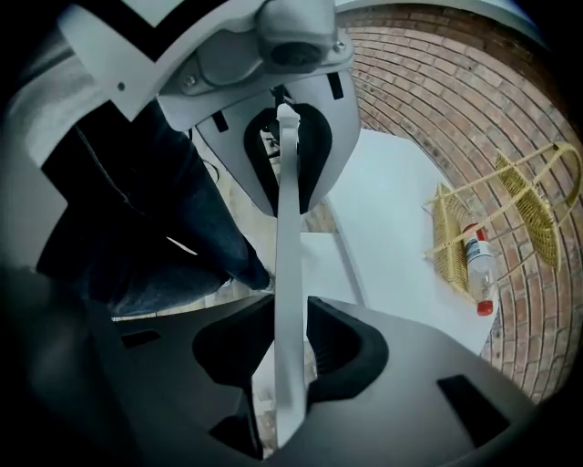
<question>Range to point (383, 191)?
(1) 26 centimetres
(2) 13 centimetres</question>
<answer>(1)</answer>
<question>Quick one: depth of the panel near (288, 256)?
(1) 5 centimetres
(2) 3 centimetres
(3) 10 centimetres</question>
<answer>(3)</answer>
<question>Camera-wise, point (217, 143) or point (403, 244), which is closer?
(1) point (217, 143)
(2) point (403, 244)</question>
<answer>(1)</answer>
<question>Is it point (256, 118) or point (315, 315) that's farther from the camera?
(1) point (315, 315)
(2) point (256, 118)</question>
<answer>(1)</answer>
